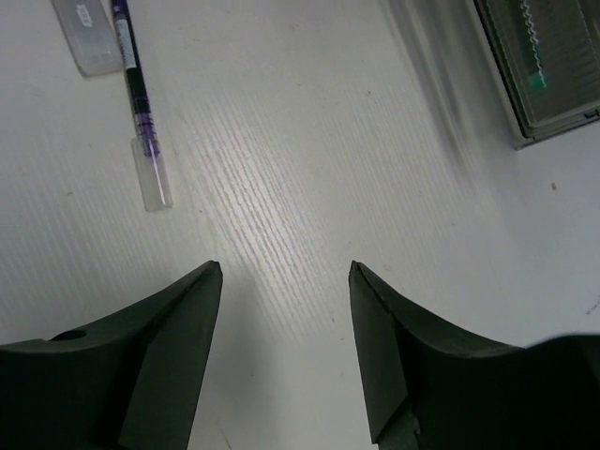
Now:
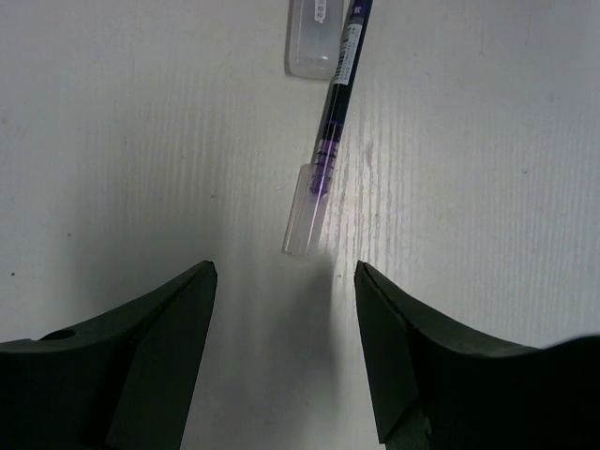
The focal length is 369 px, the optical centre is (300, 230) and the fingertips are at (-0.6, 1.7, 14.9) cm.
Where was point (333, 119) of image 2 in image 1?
[137, 96]
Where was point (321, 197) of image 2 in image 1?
[156, 157]
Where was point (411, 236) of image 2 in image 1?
[241, 160]
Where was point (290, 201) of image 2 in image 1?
[134, 171]
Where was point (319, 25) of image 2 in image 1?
[90, 29]
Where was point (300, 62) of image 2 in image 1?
[89, 62]
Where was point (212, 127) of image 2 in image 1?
[40, 140]
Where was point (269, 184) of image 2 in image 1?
[111, 165]
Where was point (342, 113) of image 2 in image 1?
[142, 89]
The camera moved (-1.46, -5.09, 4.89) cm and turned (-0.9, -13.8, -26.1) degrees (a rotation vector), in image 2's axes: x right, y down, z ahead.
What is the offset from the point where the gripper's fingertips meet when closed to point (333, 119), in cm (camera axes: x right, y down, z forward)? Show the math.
Same point in image 1: (137, 96)
Lens distortion: small
Without the rotation = (137, 96) rotated by (0.9, 13.8, 26.1) degrees = (302, 60)
Parallax in y = 60 - 119 = -59 px
Pixels from centre = 60 - 230 = -170 px
Depth = (focal length * move down - pixels from centre * move ahead) / parallax = (369 * (-5.09) - (-170) * 4.89) / (-59) = (-1878.21 - (-831.3)) / (-59) = -1046.91 / (-59) = 17.7 cm
Right of the camera = (x - centre x) * depth / focal length = (333 - 300) * 17.7 / 369 = 1.6 cm
Down from the camera = (y - centre y) * depth / focal length = (119 - 230) * 17.7 / 369 = -5.3 cm
Offset = (right, down, depth) - fingertips = (1.6, -5.3, 17.7) - (-0.6, 1.7, 14.9) = (2.2, -7.0, 2.8) cm
Between the fingers? no
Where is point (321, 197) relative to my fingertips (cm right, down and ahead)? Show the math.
Same point in image 1: (156, 157)
Lens distortion: small
Without the rotation = (156, 157) rotated by (0.9, 13.8, 26.1) degrees = (293, 121)
Parallax in y = 121 - 197 = -76 px
Pixels from centre = 121 - 230 = -109 px
Depth = (focal length * move down - pixels from centre * move ahead) / parallax = (369 * (-5.09) - (-109) * 4.89) / (-76) = (-1878.21 - (-533.01)) / (-76) = -1345.2 / (-76) = 17.7 cm
Right of the camera = (x - centre x) * depth / focal length = (321 - 300) * 17.7 / 369 = 1.0 cm
Down from the camera = (y - centre y) * depth / focal length = (197 - 230) * 17.7 / 369 = -1.6 cm
Offset = (right, down, depth) - fingertips = (1.0, -1.6, 17.7) - (-0.6, 1.7, 14.9) = (1.6, -3.3, 2.8) cm
Between the fingers? no
